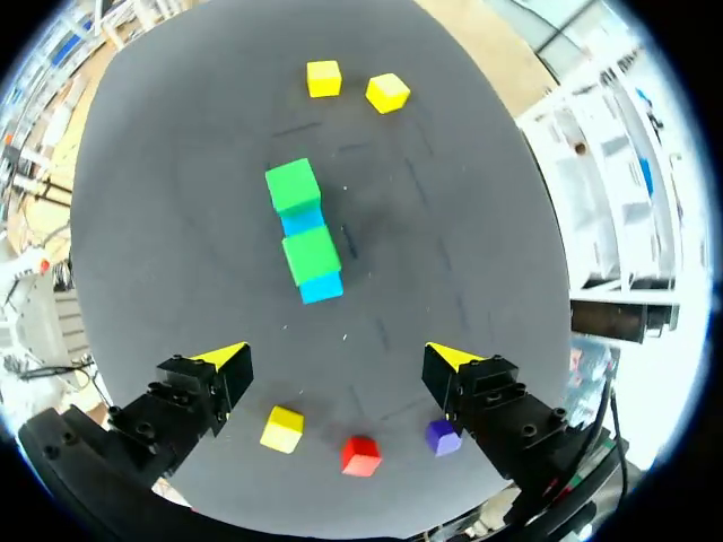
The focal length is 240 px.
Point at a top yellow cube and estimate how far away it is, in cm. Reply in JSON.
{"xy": [322, 73], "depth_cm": 18.2}
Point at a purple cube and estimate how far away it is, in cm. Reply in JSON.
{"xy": [443, 439], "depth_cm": 17.9}
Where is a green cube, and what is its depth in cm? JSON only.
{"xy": [310, 251], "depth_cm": 14.3}
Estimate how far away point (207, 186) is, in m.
0.195
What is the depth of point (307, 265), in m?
0.143
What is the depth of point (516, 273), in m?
0.223
